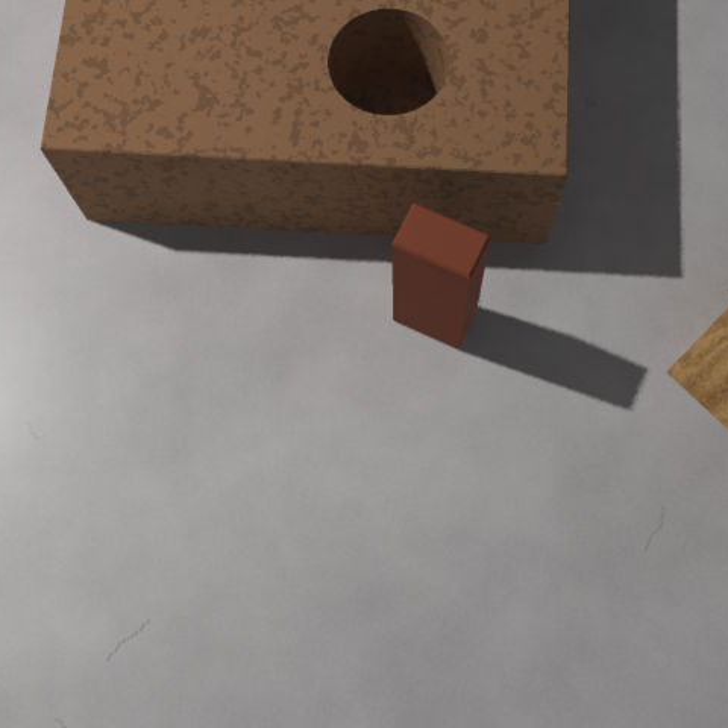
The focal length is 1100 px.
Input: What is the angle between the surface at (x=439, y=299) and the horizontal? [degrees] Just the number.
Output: 90
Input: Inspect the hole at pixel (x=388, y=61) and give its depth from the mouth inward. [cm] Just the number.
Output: 3.8
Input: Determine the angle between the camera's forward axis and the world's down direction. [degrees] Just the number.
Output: 17
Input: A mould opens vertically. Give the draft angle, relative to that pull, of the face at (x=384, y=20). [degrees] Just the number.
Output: 0
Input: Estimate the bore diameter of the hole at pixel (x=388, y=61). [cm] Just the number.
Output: 3.7
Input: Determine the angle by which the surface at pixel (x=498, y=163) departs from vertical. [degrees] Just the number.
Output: 88
